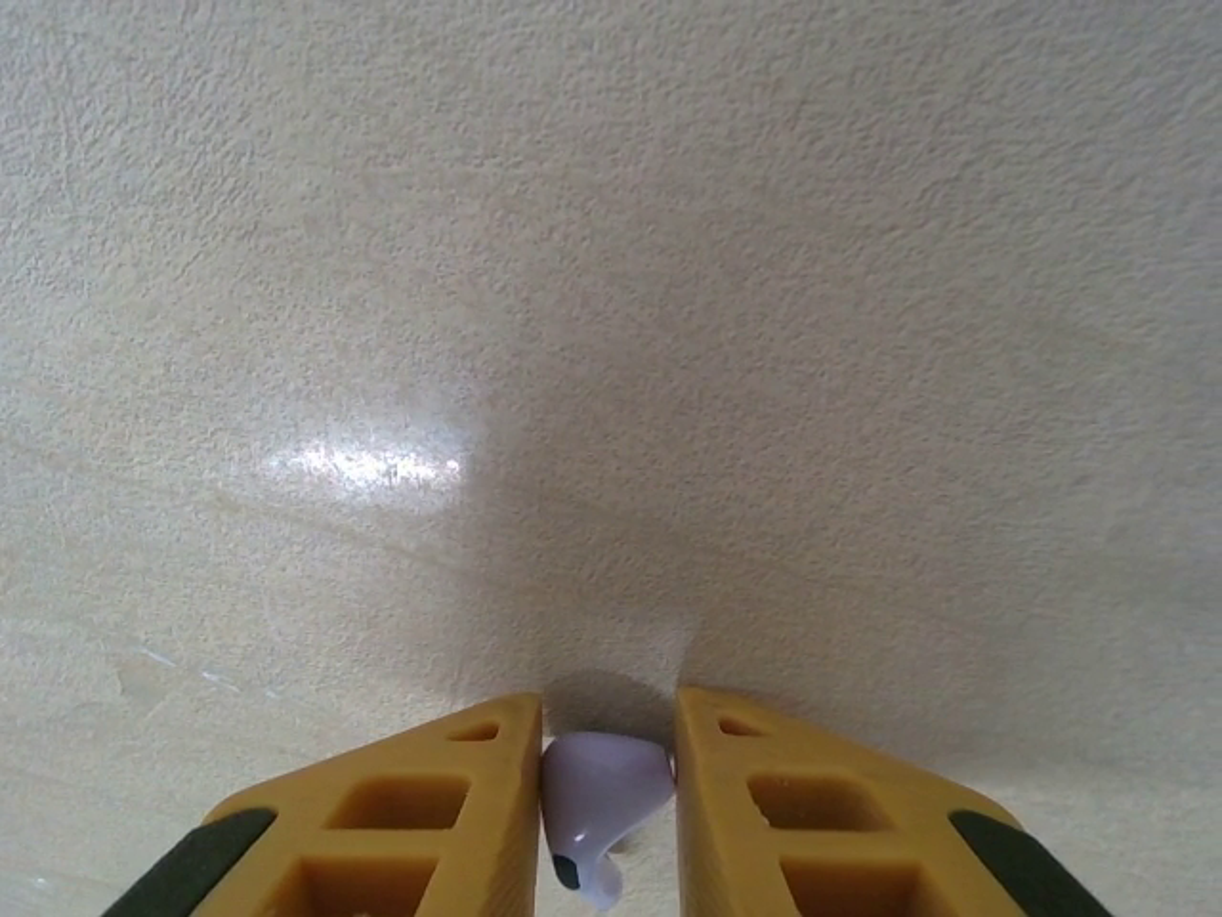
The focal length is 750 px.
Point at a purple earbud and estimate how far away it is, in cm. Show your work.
Position in the image: (600, 788)
Opposite edges: (555, 873), (627, 736)
Apparent size = √((627 - 555)² + (873 - 736)²) = 155 px
Actual size ≈ 1.9 cm
Distance = focal length · actual size / apparent size = 750 · 1.9 / 155 = 9.2 cm
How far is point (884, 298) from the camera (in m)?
0.064
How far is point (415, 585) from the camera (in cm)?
9.0
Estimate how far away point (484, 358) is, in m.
0.073
